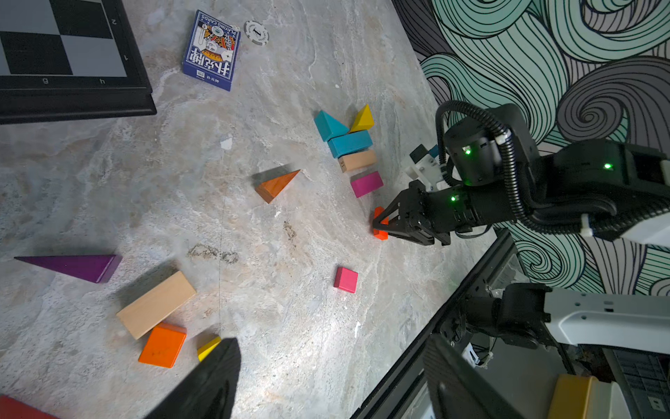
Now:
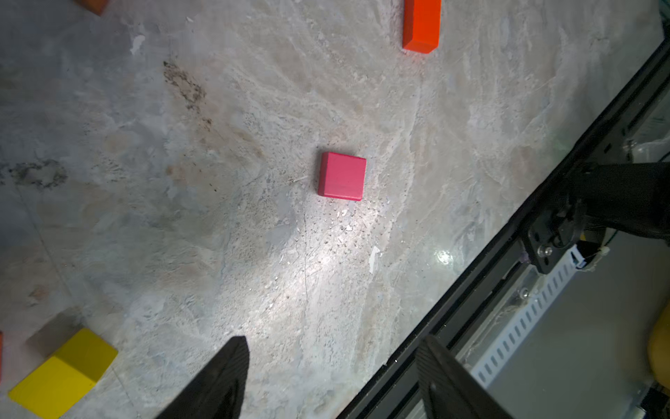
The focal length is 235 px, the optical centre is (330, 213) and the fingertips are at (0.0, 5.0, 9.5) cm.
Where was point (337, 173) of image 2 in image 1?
[344, 277]
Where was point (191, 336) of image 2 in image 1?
[262, 355]
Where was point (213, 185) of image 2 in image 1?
[290, 274]
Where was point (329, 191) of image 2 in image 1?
[340, 286]
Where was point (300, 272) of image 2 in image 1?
[320, 328]
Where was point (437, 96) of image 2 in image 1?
[389, 249]
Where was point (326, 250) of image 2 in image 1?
[334, 318]
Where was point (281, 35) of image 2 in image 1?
[327, 217]
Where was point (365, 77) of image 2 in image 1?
[358, 236]
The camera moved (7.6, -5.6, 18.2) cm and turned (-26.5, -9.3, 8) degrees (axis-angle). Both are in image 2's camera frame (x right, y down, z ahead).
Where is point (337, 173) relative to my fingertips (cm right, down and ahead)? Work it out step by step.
In image 1: (344, 277)
Lens distortion: small
Without the rotation = (344, 277) rotated by (26.5, 9.3, -8) degrees = (384, 161)
Disparity in x = 384 - 337 = 47 px
Pixels from centre = 384 - 330 = 54 px
Depth = (focal length × move right - pixels from centre × move ahead) / disparity = (235 × 7.6 - 54 × 18.2) / 47 = (1786 - 982.8) / 47 = 803.2 / 47 = 17.1 cm
Right of the camera ≈ 0.5 cm
Down from the camera ≈ -2.7 cm
From the fingertips = (right, down, depth) - fingertips = (0.5, -2.7, 17.1) - (0.0, 5.0, 9.5) = (0.5, -7.7, 7.6) cm
Between the fingers? no
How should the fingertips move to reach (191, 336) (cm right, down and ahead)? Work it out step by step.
In image 1: (262, 355)
Lens distortion: small
Without the rotation = (262, 355) rotated by (26.5, 9.3, -8) degrees = (319, 234)
Disparity in x = 319 - 191 = 128 px
Pixels from centre = 319 - 330 = -11 px
Depth = (focal length × move right - pixels from centre × move ahead) / disparity = (235 × 7.6 - (-11) × 18.2) / 128 = (1786 - (-200.2)) / 128 = 1986.2 / 128 = 15.5 cm
Right of the camera ≈ -9.2 cm
Down from the camera ≈ 7.6 cm
From the fingertips = (right, down, depth) - fingertips = (-9.2, 7.6, 15.5) - (0.0, 5.0, 9.5) = (-9.2, 2.6, 6.0) cm
Between the fingers? no
